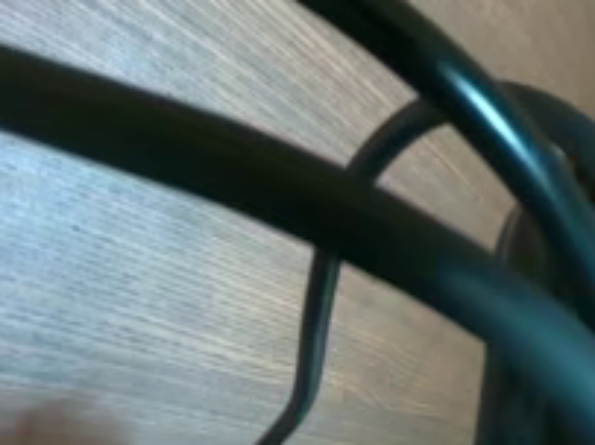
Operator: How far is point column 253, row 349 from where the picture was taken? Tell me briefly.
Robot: About 17.3 in.
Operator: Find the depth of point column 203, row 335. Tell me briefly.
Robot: Roughly 16.1 in from the viewpoint.
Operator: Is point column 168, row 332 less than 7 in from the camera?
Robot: no
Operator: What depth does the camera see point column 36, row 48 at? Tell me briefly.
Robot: Roughly 11.6 in from the viewpoint.
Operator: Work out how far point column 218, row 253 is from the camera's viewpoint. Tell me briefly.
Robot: Roughly 15.5 in from the viewpoint.
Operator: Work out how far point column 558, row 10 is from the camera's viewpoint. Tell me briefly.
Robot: Point column 558, row 10 sits about 20.3 in away.
